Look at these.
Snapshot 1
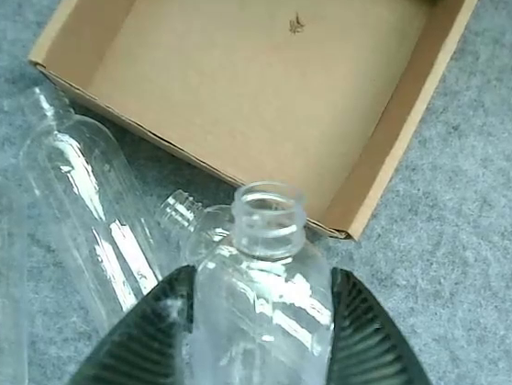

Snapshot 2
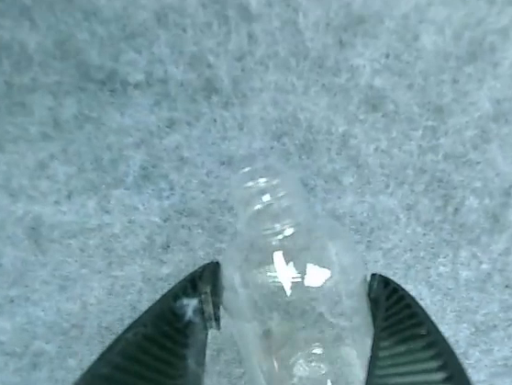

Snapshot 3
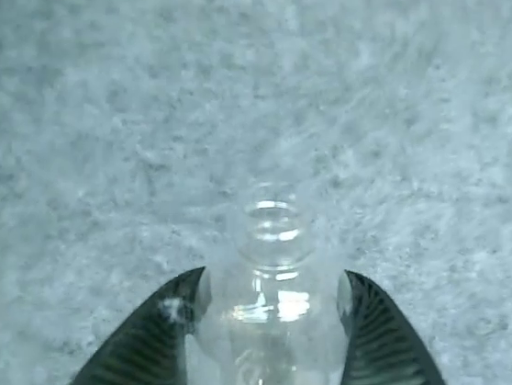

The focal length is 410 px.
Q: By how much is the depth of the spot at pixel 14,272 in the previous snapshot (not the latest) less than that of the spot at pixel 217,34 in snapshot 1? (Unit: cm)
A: 7.3
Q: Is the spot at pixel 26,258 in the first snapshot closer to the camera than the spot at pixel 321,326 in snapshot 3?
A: no
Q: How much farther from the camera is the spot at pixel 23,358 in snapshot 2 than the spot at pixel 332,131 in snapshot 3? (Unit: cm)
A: 2.2
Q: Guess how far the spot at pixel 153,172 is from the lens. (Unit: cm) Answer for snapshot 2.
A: 13.4
